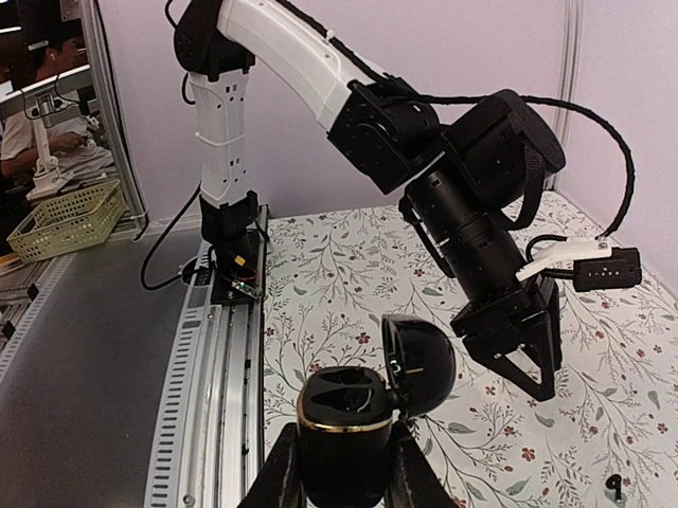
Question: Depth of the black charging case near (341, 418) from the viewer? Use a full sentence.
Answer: The black charging case near (341, 418) lies at roughly 2.7 inches from the camera.

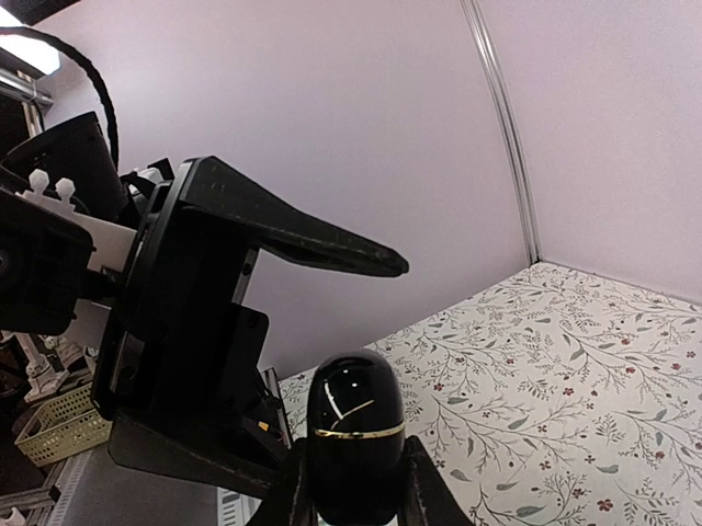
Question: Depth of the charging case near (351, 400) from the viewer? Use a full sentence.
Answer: The charging case near (351, 400) lies at roughly 2.8 inches from the camera.

